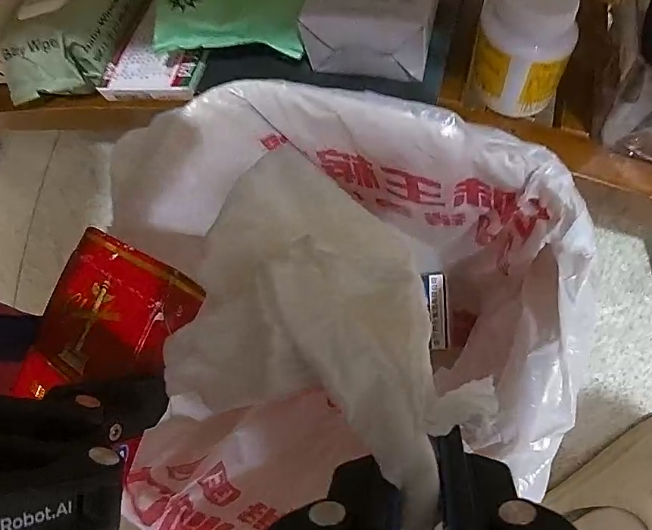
1. What's the z-distance of the surface at x=543, y=391 from the camera (centimetres)? Leave out the unit.
16.9
2. What's the z-distance of the surface at x=314, y=407 from the camera (centimetres)? Leave out the unit.
34.0
3. What's the z-distance of the surface at x=620, y=24 from the camera (centimetres)? Leave out the unit.
18.8
4. What's the z-distance of the surface at x=314, y=476 from the camera (centimetres)? Leave out the unit.
26.6
5. What's the z-distance of the surface at x=372, y=8 from the camera (centimetres)? Leave out the unit.
20.5
6. What's the z-distance of the surface at x=282, y=114 from the camera (centimetres)? Leave out the unit.
23.4
